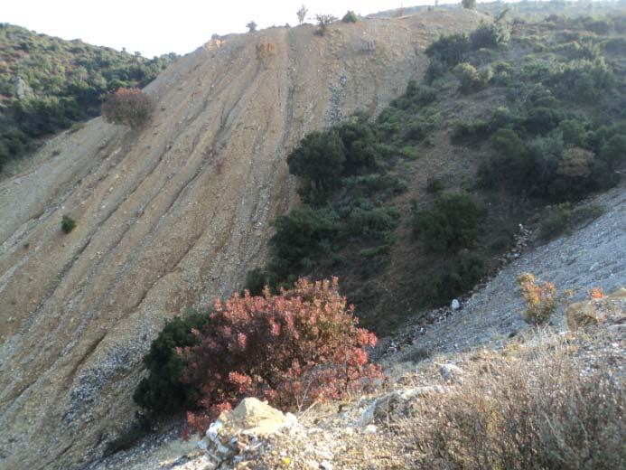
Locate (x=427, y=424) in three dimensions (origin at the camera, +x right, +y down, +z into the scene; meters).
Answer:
(1.11, 1.84, 4.02)

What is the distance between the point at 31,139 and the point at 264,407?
126 feet

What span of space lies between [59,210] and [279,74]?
17.0 meters

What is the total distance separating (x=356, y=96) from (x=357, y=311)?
1864 centimetres

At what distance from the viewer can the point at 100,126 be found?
30438mm

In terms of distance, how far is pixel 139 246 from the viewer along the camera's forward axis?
20.0 m

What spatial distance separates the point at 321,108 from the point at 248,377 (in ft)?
74.0

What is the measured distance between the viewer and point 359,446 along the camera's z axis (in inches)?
196

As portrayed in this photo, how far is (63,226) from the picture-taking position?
2142 centimetres

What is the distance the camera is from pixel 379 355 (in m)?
11.2

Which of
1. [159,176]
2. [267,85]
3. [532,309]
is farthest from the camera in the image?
[267,85]

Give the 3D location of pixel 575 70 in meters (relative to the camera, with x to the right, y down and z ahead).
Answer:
(13.62, -8.54, 21.44)

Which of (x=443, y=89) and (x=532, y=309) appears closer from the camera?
(x=532, y=309)

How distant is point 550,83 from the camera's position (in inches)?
851

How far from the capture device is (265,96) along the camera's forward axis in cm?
2812

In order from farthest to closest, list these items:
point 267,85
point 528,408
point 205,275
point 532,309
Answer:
point 267,85
point 205,275
point 532,309
point 528,408

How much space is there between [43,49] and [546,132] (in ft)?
194

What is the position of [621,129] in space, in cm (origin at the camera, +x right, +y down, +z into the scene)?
(1189, -406, 1597)

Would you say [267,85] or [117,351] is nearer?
[117,351]

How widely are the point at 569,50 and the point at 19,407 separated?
34.1 meters

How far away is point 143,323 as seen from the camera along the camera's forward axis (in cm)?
1603

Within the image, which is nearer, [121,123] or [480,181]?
[480,181]

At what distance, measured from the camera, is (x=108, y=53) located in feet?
189
